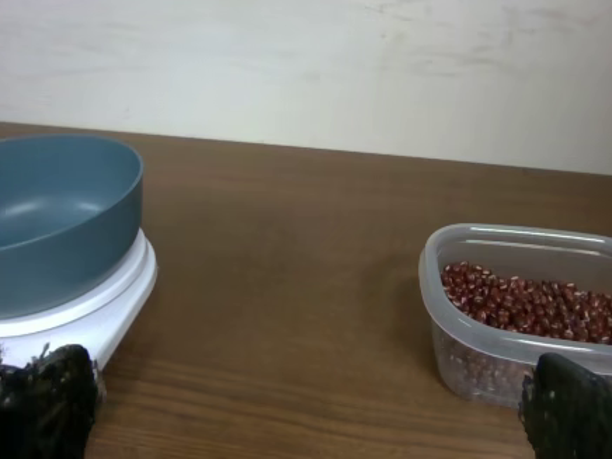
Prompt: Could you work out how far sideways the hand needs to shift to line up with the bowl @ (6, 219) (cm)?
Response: 24.7 cm to the left to line up with the bowl @ (6, 219).

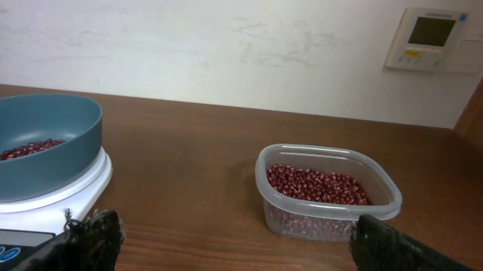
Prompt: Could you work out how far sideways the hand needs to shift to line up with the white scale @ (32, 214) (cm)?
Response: 22.1 cm to the left to line up with the white scale @ (32, 214).

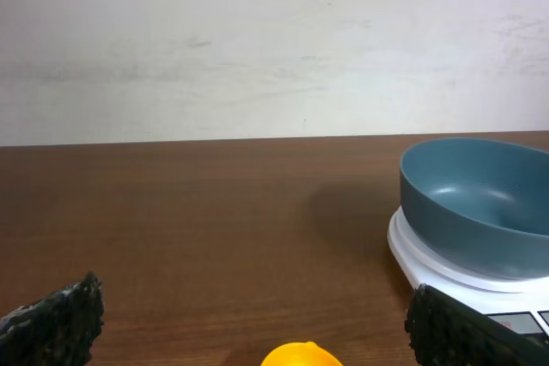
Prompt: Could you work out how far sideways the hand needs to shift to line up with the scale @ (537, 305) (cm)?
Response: 22.7 cm to the right to line up with the scale @ (537, 305).

